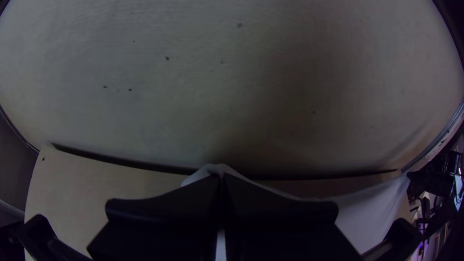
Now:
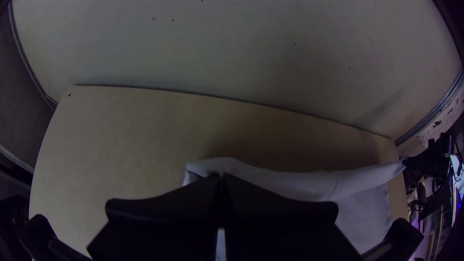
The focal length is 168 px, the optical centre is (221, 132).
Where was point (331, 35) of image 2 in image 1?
[362, 93]
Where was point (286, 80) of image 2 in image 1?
[295, 149]
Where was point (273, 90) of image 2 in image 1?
[277, 159]
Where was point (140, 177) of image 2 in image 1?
out of view
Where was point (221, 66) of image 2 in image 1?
[209, 141]
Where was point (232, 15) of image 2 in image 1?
[221, 77]
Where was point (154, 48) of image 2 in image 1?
[118, 120]
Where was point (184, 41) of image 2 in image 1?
[154, 114]
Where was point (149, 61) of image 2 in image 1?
[116, 132]
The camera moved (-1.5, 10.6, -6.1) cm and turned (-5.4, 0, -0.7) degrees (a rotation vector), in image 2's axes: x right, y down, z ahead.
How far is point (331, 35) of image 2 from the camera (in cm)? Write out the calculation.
Match in image 1: (362, 93)
Lens distortion: too large to triangulate
Estimated depth: about 19.8 cm
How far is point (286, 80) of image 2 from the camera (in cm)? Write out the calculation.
Match in image 1: (295, 149)
Lens distortion: too large to triangulate
Estimated depth: about 29.7 cm
